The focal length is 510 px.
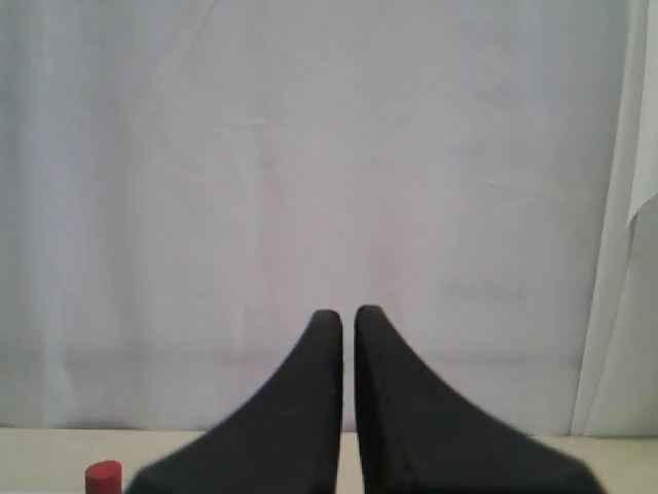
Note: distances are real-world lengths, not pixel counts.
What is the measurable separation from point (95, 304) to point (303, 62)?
0.430 metres

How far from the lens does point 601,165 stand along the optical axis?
687 millimetres

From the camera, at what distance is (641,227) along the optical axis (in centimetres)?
68.6

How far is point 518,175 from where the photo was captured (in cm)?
68.5

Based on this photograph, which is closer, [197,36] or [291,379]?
[291,379]

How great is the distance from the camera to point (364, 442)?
102 millimetres

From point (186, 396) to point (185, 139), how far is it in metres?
0.355

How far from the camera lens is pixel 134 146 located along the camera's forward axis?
67.4 centimetres

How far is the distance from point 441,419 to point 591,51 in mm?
739

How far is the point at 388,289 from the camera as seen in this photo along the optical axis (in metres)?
0.696

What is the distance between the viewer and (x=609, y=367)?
70.5 centimetres

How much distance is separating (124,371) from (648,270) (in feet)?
2.386

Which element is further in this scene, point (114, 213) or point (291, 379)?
point (114, 213)

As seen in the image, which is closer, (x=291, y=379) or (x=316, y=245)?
(x=291, y=379)

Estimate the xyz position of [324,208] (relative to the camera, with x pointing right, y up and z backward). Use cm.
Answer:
(-0.5, 2.3, -68.4)

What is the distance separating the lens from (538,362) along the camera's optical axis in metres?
0.709

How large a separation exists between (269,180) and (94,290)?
0.282 m

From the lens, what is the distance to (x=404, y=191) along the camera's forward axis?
2.242ft

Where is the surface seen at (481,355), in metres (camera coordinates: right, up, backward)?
(0.214, -0.180, -0.708)

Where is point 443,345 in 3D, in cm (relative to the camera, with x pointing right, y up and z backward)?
(16.1, -16.6, -70.6)

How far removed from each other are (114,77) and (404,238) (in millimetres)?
436
